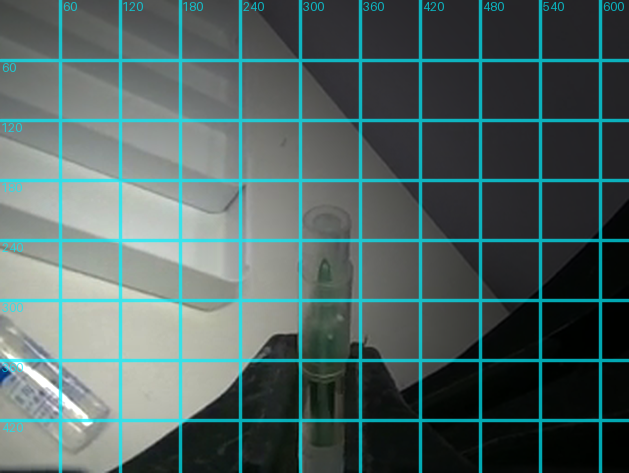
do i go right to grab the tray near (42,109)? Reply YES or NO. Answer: NO.
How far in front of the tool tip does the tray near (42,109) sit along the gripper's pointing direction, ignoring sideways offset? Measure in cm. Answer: 31.5
